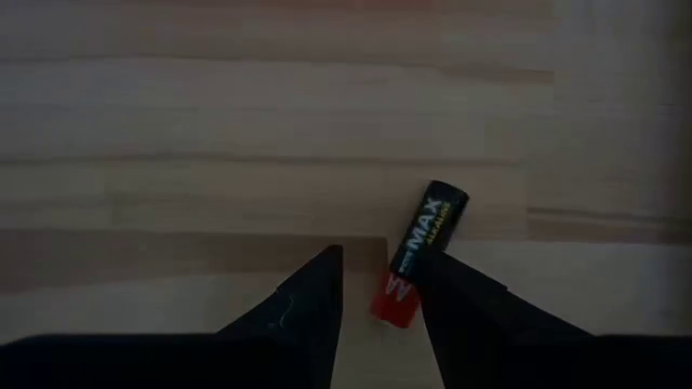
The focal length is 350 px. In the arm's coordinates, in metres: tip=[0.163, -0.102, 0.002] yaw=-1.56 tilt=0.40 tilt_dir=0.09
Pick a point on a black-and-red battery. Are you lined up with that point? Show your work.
Black-and-red battery: pixel (431, 240)
Going straight down, the gripper lands at: (380, 250)
Offset right in the image: about 0.015 m
Offset up in the image: about 0.005 m
Image right, in the arm's axes = (cos(yaw), sin(yaw)) = (cos(-1.56), sin(-1.56)) = (0.011, -1.000)
Image up, in the arm's axes = (-sin(yaw), cos(yaw)) = (1.000, 0.011)
Move = offset right * image right + offset up * image up = 0.015 * (0.011, -1.000) + 0.005 * (1.000, 0.011) = (0.005, -0.015) m
New position = tip + move = (0.163, -0.102) + (0.005, -0.015) = (0.168, -0.117) m
Distance to move = sqrt(0.005^2 + (-0.015)^2) = 0.016 m
Lined up (within 0.02 m)? 0.016 < 0.02, so yes
